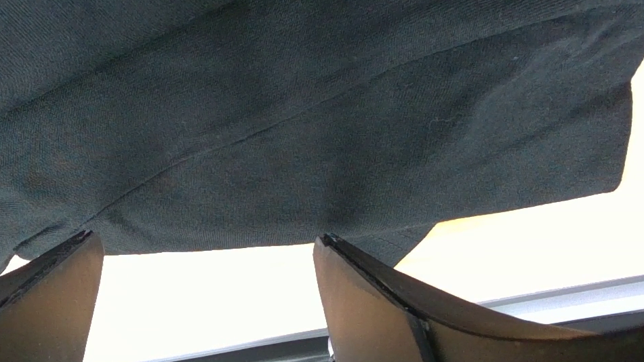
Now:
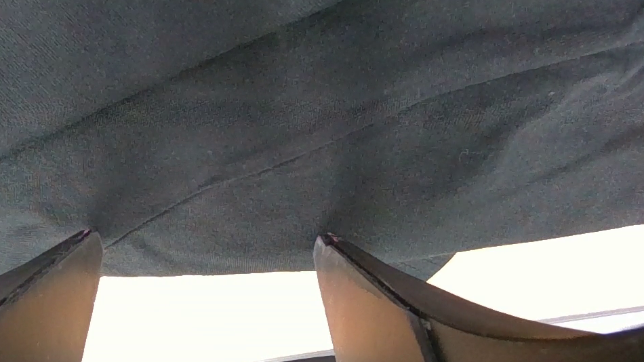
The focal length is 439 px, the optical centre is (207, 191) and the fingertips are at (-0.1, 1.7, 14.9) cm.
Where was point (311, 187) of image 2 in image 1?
[286, 158]
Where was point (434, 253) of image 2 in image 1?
[408, 224]
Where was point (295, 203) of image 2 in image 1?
[270, 174]
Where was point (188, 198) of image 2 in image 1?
[164, 170]
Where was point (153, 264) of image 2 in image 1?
[132, 241]
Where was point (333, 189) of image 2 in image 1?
[307, 160]
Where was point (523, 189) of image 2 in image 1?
[493, 158]
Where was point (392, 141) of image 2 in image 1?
[364, 109]
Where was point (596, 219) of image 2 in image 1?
[564, 187]
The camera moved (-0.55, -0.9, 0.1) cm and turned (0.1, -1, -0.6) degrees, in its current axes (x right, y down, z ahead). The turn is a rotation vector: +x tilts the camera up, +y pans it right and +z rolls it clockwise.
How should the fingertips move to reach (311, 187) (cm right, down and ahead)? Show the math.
Same point in image 1: (286, 158)
Lens distortion: small
With the camera's turn undone = (286, 158) rotated by (-0.1, 1, 0.6) degrees = (294, 160)
Disparity in y = 160 − 187 = -27 px
Pixels from centre = 160 − 191 = -31 px
Depth = (focal length × move down − pixels from centre × move ahead) ÷ disparity = (439 × (-0.9) − (-31) × 0.1) ÷ (-27) = (-395.1 − (-3.1)) ÷ (-27) = -392 ÷ (-27) = 14.5 cm
Right of the camera = (x − centre x) × depth ÷ focal length = (311 − 207) × 14.5 ÷ 439 = 3.4 cm
Down from the camera = (y − centre y) × depth ÷ focal length = (187 − 191) × 14.5 ÷ 439 = -0.1 cm
Offset = (right, down, depth) − fingertips = (3.4, -0.1, 14.5) − (-0.1, 1.7, 14.9) = (3.5, -1.8, -0.4) cm
Between the fingers? maybe
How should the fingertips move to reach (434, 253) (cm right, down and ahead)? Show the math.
Same point in image 1: (408, 224)
Lens distortion: small
With the camera's turn undone = (408, 224) rotated by (-0.1, 1, 0.6) degrees = (417, 227)
Disparity in y = 227 − 253 = -26 px
Pixels from centre = 227 − 191 = 36 px
Depth = (focal length × move down − pixels from centre × move ahead) ÷ disparity = (439 × (-0.9) − 36 × 0.1) ÷ (-26) = (-395.1 − 3.6) ÷ (-26) = -398.7 ÷ (-26) = 15.3 cm
Right of the camera = (x − centre x) × depth ÷ focal length = (434 − 207) × 15.3 ÷ 439 = 7.9 cm
Down from the camera = (y − centre y) × depth ÷ focal length = (253 − 191) × 15.3 ÷ 439 = 2.2 cm
Offset = (right, down, depth) − fingertips = (7.9, 2.2, 15.3) − (-0.1, 1.7, 14.9) = (8.0, 0.5, 0.4) cm
Between the fingers? no
